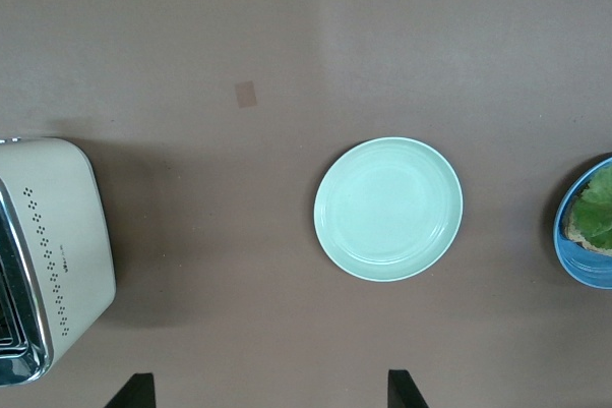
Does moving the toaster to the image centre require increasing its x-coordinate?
Yes
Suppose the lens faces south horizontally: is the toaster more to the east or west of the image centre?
East
